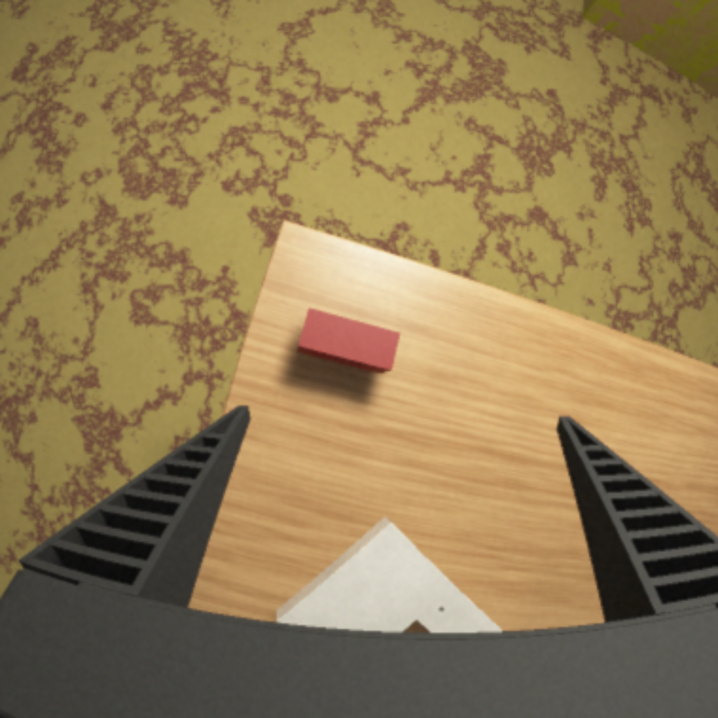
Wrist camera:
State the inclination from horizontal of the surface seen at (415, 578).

Approx. 0 deg

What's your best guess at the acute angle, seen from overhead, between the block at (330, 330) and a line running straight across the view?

Approx. 14 deg

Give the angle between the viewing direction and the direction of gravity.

Approx. 10 deg

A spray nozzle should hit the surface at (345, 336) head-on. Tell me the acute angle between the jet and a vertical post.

Approx. 0 deg

